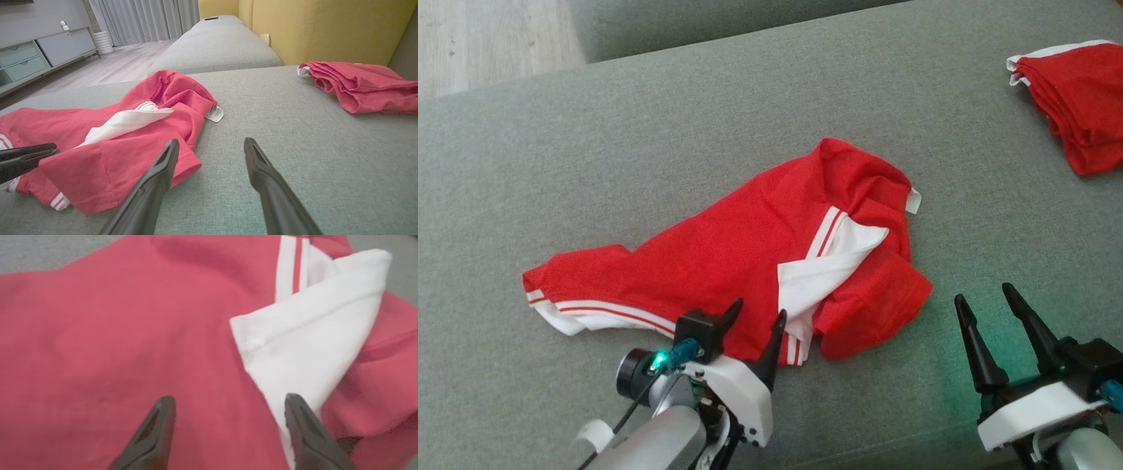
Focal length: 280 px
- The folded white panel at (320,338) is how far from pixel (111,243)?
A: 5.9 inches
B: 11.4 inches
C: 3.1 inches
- A: 5.9 inches
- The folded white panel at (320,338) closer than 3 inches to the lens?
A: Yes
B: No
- B: No
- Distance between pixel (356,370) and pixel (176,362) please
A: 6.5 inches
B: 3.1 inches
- B: 3.1 inches
